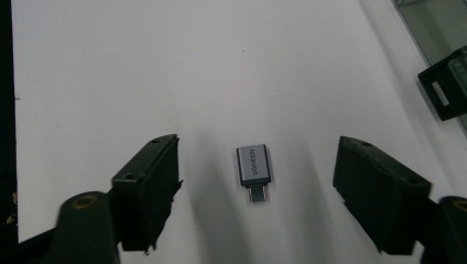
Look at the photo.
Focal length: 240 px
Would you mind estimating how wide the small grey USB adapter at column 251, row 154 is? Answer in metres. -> 0.013 m
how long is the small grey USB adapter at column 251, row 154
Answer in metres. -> 0.026 m
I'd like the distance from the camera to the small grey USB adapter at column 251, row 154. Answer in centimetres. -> 11.5 cm
